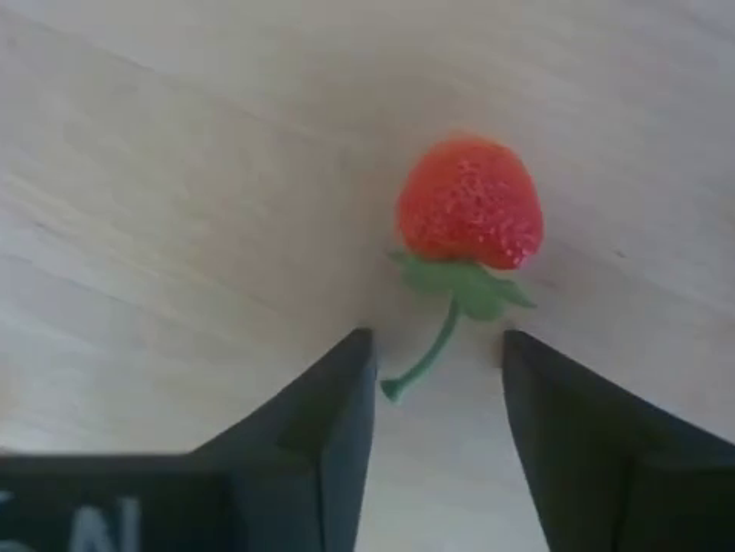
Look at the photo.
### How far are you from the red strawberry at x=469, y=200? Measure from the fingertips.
Estimated at 3.7 cm.

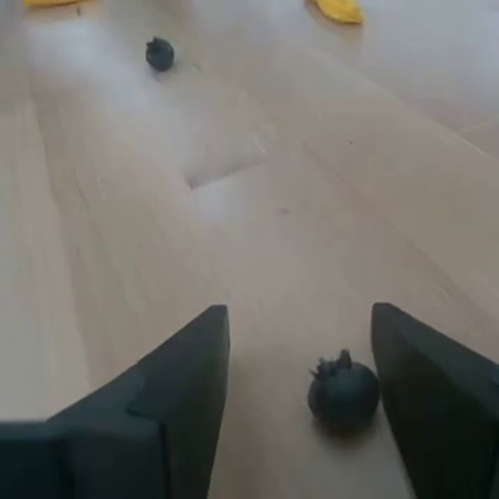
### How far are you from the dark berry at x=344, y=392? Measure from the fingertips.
Estimated at 2.3 cm.

